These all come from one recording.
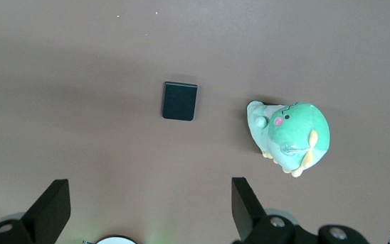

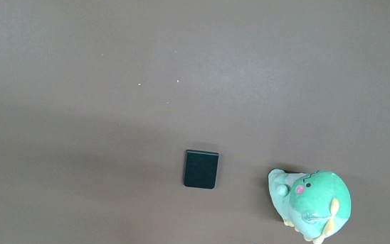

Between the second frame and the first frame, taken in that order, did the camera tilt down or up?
down

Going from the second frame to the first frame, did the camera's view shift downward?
yes

